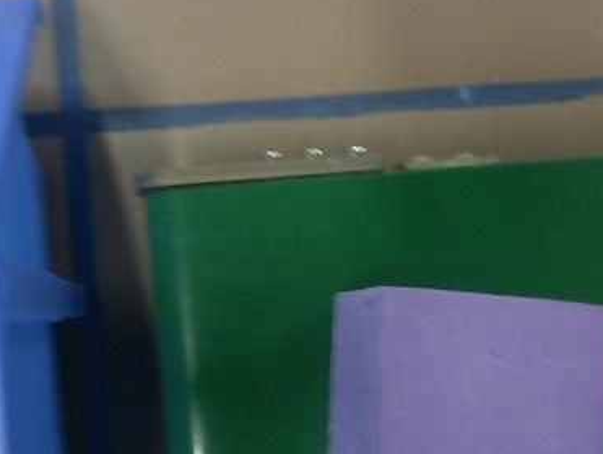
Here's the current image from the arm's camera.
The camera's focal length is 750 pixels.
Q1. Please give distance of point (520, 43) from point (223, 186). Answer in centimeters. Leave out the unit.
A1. 16.2

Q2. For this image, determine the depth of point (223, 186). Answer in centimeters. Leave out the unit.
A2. 24.2

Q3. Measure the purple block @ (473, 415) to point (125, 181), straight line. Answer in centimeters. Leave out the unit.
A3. 16.8

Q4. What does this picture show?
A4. A purple block-like object sits in front of a large green panel or box, with a tan surface marked by blue tape behind it and something blue along the left edge.

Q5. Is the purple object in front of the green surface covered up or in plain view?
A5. In plain view, partly cut off by the frame

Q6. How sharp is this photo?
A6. It is somewhat blurry, with soft edges and little fine detail.

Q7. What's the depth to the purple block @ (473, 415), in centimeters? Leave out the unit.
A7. 21.8

